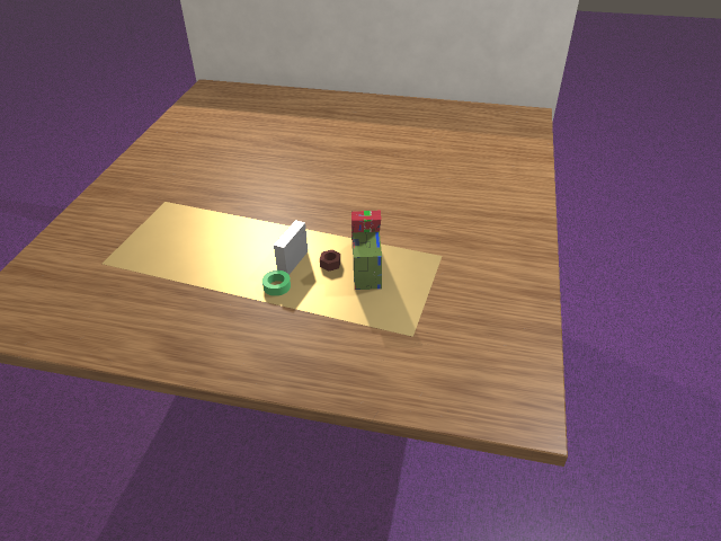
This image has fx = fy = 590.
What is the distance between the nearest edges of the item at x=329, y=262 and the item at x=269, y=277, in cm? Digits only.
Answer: 7.1
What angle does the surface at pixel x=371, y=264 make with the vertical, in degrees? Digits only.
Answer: 0
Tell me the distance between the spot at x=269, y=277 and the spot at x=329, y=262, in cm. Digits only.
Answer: 11.9
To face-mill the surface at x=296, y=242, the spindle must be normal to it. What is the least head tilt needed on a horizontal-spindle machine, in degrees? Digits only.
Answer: 2
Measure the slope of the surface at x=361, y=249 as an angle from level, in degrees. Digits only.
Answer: 0
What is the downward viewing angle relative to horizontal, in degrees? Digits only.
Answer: 41
